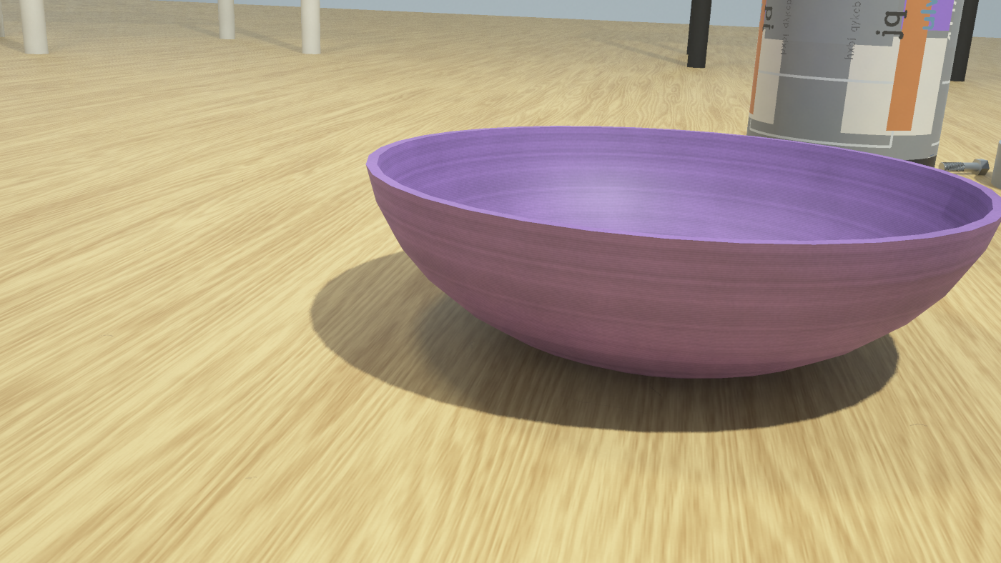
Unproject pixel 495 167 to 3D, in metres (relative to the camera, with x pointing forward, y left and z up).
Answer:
(0.330, 0.002, 0.040)

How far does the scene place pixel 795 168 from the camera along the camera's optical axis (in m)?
0.328

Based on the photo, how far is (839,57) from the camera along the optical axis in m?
0.352

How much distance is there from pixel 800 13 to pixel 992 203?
0.486 ft

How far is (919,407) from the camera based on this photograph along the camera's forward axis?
23.4 centimetres

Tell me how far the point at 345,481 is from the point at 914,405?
0.144 meters

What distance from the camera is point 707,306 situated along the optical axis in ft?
0.642

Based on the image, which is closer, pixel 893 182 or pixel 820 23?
pixel 893 182

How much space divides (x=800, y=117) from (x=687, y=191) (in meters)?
0.062

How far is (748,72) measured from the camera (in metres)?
1.399

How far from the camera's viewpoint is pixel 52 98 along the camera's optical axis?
2.519ft

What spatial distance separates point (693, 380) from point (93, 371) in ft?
0.503

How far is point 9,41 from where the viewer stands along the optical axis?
1.424 metres

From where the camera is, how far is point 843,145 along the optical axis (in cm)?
35.9

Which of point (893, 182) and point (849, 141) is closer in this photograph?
point (893, 182)

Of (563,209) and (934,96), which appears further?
(934,96)

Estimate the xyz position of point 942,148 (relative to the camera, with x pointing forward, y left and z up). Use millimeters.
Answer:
(690, -326, 98)
